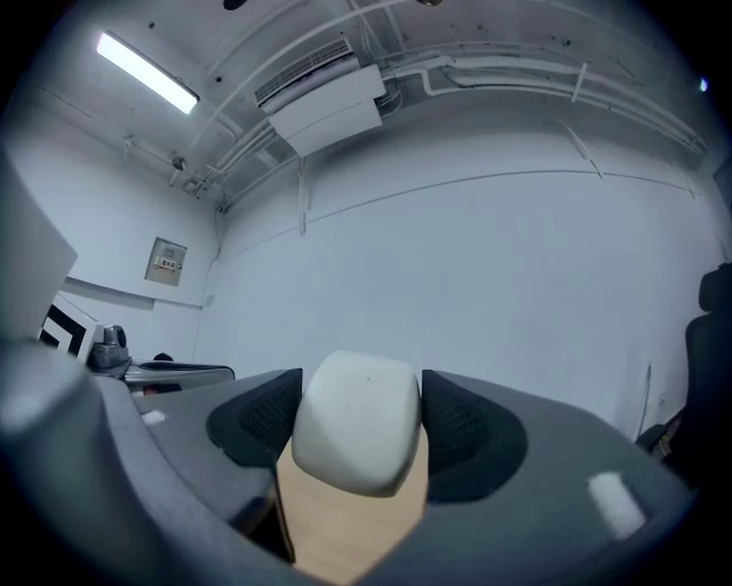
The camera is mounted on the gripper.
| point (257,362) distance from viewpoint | 130cm |
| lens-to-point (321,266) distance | 122cm |
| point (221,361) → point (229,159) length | 227cm |
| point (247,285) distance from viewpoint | 155cm |
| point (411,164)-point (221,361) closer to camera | point (411,164) |
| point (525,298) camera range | 71cm |
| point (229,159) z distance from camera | 134cm |
